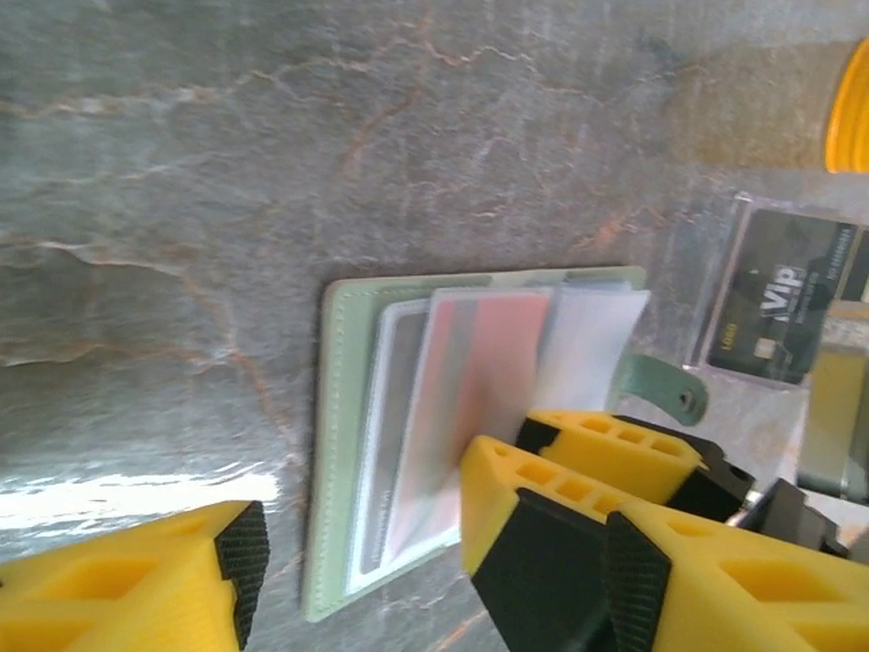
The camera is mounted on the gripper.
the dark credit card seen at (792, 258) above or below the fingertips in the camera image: Above.
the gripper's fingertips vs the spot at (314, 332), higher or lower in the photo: Lower.
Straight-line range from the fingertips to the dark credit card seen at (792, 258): 29.1 centimetres.
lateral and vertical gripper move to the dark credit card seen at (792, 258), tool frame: 19.6 centimetres right, then 2.1 centimetres down.
